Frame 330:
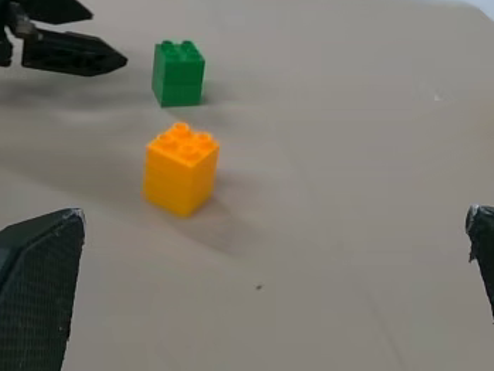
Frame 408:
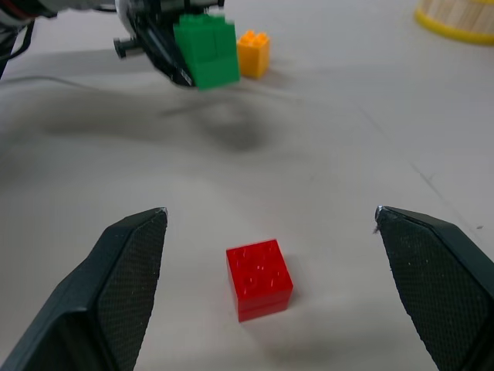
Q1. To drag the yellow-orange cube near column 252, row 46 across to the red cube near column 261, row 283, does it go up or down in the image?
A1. down

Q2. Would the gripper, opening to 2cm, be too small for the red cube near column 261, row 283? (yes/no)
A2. yes

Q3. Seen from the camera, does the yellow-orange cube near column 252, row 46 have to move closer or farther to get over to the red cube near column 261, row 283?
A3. closer

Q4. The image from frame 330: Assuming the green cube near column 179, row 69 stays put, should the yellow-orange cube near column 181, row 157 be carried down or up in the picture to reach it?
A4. up

